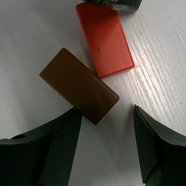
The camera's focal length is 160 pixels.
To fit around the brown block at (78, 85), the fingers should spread 1.2 inches.
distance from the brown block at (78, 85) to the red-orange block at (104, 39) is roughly 1.6 inches
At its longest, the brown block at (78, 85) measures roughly 2.3 inches.
